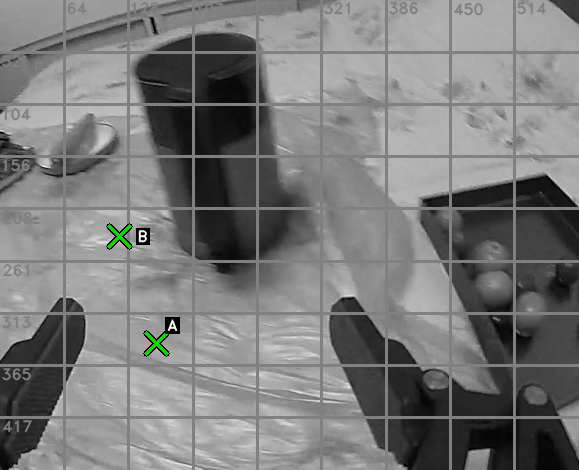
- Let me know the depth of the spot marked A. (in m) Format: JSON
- {"answer_m": 0.332}
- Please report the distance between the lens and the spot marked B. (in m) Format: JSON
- {"answer_m": 0.463}
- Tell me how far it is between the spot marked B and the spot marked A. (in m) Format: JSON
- {"answer_m": 0.192}
